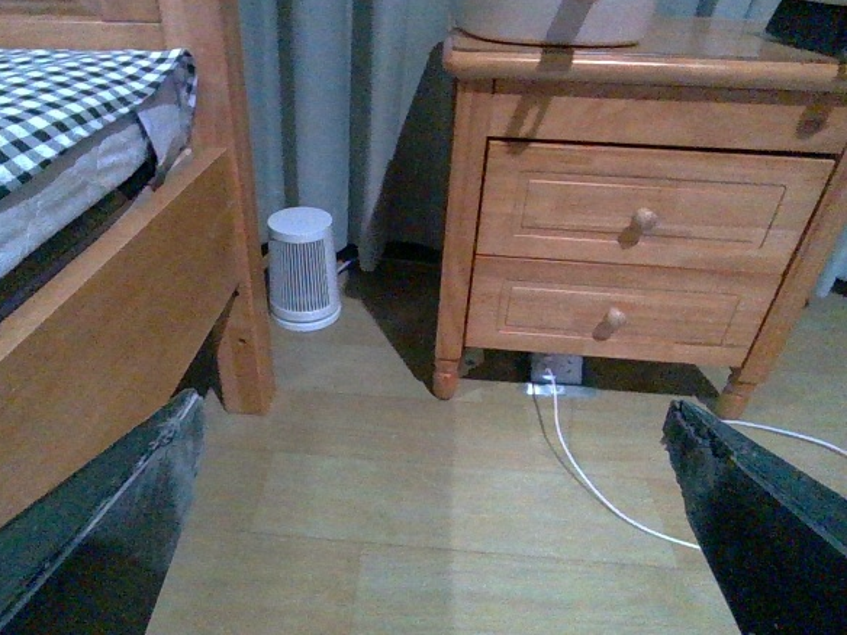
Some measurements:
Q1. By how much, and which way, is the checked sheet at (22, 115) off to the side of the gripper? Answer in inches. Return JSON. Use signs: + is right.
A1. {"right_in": -9.1}

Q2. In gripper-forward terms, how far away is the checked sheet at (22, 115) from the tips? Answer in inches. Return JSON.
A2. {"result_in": 11.3}

